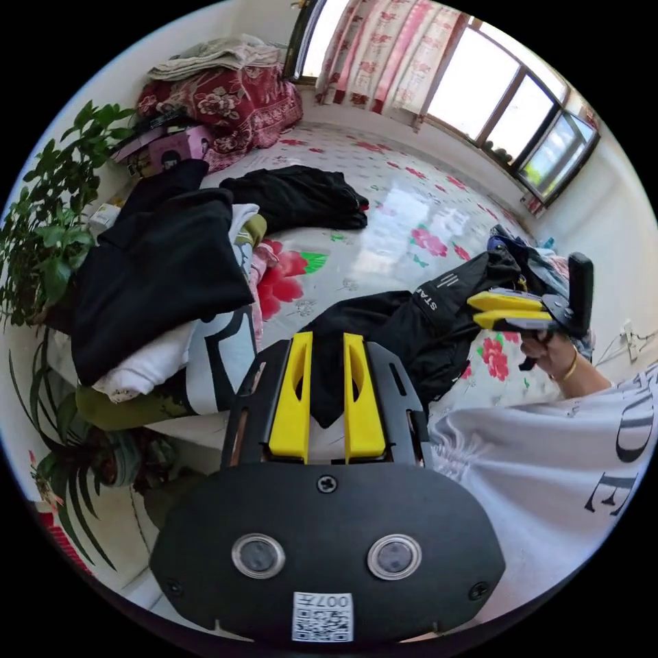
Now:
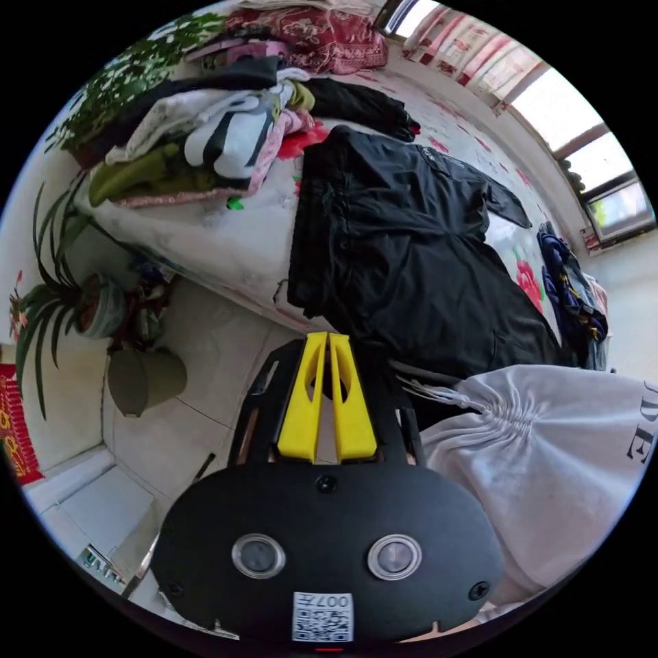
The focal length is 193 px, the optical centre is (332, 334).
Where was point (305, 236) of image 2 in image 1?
[329, 413]
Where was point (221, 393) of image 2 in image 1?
hidden
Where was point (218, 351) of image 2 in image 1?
hidden
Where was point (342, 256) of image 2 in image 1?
hidden
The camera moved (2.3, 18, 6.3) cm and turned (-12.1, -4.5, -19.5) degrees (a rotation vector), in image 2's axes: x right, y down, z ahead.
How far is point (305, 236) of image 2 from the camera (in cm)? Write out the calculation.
In image 1: (329, 413)
Lens distortion: too large to triangulate
Estimated depth ≈ 23.1 cm
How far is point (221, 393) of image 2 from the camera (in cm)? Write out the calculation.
In image 1: hidden, so can't triangulate
Estimated depth ≈ 87.2 cm
